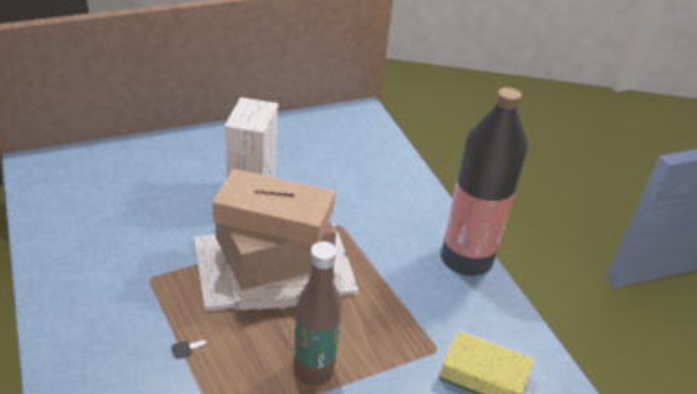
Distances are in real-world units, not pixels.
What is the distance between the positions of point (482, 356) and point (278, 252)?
32.8 cm

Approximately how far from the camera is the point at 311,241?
1142 mm

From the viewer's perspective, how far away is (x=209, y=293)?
3.887 feet

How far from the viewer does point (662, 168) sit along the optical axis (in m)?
2.309

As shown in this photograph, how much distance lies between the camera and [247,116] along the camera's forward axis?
1.275 m

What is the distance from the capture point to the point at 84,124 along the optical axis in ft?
4.828

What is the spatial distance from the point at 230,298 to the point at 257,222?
13.2 centimetres

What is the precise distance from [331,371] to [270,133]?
0.423 meters

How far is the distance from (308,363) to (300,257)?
188 millimetres

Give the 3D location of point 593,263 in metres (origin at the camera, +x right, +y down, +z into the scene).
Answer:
(0.804, 0.224, 2.670)

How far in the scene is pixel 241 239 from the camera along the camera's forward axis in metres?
1.144

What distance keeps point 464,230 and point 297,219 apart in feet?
0.901

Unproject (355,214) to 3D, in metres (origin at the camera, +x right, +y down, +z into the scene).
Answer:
(0.012, 0.031, 1.384)

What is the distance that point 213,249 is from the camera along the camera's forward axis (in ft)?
4.150

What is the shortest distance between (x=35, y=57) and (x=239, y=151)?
0.425 meters

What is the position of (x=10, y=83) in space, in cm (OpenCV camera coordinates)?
(-60.9, -20.8, 136.6)

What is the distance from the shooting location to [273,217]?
1.133 metres

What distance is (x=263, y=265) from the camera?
3.784ft
